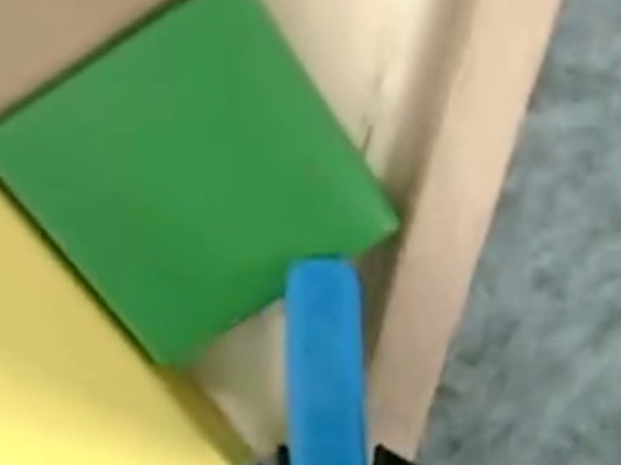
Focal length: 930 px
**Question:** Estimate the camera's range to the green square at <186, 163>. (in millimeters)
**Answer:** 96 millimeters

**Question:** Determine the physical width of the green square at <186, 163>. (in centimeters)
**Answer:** 3.2 centimeters

